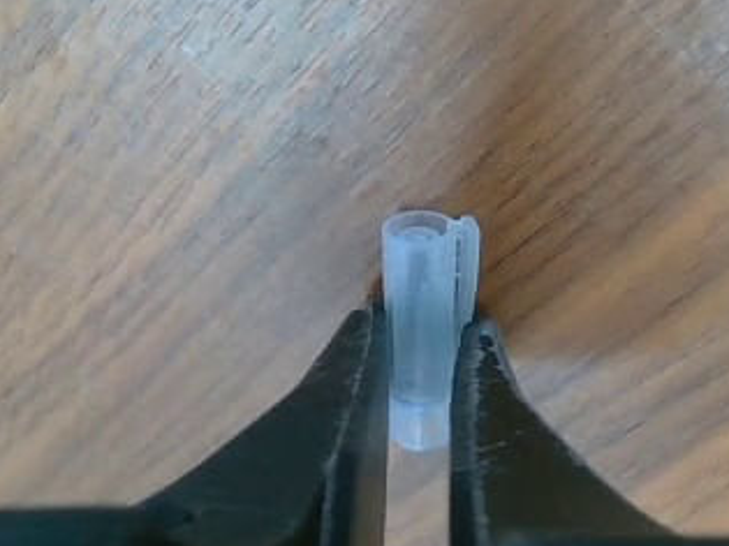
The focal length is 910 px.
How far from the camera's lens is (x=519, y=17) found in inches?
4.84

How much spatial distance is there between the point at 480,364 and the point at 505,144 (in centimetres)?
3.5

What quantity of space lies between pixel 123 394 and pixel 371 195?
0.064 metres

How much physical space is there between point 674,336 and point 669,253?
0.016 meters

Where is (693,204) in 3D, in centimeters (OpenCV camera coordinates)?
(5.0, -1.0, 13.2)

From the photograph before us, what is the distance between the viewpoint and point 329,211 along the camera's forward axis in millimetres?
145

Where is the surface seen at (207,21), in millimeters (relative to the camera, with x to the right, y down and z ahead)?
(-23, -37, 133)

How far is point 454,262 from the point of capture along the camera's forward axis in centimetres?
14.1

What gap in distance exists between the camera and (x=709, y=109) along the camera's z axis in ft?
0.406

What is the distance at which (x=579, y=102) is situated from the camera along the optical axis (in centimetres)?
12.7

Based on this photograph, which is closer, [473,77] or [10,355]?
[473,77]

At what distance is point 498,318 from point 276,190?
4.1cm

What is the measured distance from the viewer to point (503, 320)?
149 mm

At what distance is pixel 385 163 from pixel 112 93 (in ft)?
0.143

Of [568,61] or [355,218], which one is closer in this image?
[568,61]

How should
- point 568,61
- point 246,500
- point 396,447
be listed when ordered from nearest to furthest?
1. point 246,500
2. point 568,61
3. point 396,447

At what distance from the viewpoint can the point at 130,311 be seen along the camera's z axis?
6.42 inches

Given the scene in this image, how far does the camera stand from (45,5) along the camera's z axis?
137 millimetres

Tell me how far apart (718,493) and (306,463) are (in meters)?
0.099

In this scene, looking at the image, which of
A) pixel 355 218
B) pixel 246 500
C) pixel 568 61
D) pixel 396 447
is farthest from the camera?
pixel 396 447

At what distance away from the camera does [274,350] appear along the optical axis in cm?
16.1

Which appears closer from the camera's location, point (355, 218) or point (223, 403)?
point (355, 218)

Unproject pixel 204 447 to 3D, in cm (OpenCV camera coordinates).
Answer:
(-2.9, 3.2, 17.6)
